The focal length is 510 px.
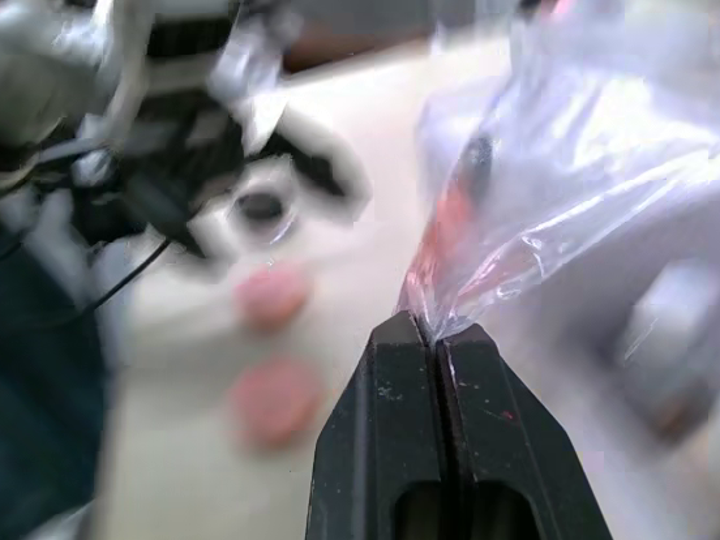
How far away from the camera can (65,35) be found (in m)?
0.29

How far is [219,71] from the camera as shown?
25.5 centimetres

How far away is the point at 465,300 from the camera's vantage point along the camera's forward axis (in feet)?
0.29

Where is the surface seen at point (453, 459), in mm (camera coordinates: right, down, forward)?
(11, 23, 60)

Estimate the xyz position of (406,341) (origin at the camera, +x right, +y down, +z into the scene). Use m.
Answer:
(0.007, 0.011, 0.076)

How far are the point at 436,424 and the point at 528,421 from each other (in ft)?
0.04

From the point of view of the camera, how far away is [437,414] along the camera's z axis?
0.211 feet

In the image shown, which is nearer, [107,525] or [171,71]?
[171,71]

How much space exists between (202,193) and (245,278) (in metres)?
0.17

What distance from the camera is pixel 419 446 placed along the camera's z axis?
5.8 cm

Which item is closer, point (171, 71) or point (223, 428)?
point (171, 71)

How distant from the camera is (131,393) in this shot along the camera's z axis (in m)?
0.37

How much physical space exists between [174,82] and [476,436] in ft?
0.76

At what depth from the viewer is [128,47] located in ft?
0.73

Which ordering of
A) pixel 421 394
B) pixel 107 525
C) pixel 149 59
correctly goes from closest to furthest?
pixel 421 394 → pixel 149 59 → pixel 107 525

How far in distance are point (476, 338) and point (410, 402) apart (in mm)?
18

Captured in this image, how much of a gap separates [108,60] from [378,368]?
238mm

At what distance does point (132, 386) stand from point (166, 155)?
0.646 ft

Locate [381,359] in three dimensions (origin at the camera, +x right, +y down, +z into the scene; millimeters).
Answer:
(3, 13, 72)

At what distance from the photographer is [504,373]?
0.07 metres

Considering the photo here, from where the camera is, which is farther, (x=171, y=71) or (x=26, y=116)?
(x=26, y=116)

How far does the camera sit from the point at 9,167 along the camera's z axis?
0.33 meters

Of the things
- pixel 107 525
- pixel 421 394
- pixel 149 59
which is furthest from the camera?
pixel 107 525
